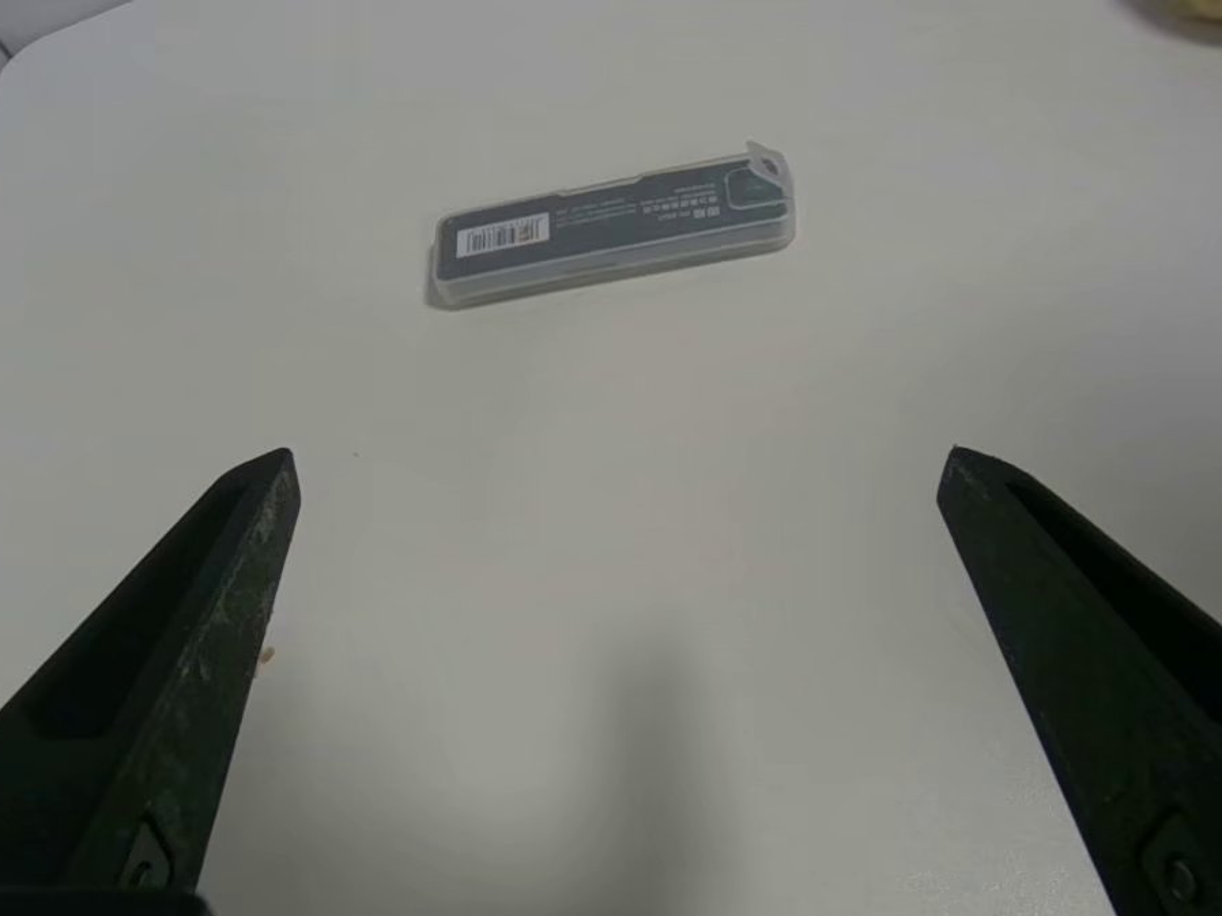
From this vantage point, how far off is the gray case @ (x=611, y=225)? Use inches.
12 in.
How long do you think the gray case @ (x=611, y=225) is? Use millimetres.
128 mm.
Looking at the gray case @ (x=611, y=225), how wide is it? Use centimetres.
4 cm.
